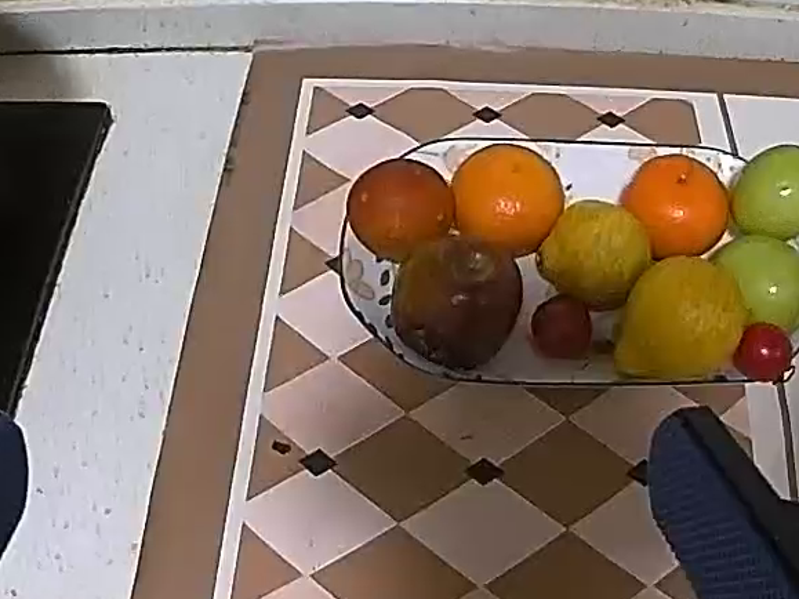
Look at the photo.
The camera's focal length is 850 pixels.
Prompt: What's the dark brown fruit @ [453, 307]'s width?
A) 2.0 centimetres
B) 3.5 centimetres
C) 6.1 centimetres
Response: C

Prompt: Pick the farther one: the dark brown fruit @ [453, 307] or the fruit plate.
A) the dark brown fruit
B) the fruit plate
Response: B

